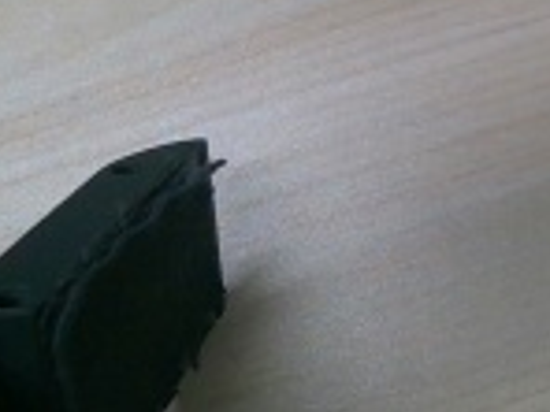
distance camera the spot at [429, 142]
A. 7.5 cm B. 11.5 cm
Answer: B
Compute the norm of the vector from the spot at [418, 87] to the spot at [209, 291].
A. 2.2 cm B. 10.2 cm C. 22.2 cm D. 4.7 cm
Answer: D
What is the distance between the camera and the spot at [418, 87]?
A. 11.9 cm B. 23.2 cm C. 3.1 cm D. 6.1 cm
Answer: A
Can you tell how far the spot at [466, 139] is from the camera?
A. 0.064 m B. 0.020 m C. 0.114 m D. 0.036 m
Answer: C
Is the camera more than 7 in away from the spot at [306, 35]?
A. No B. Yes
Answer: A
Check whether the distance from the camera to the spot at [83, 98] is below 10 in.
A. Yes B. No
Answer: A
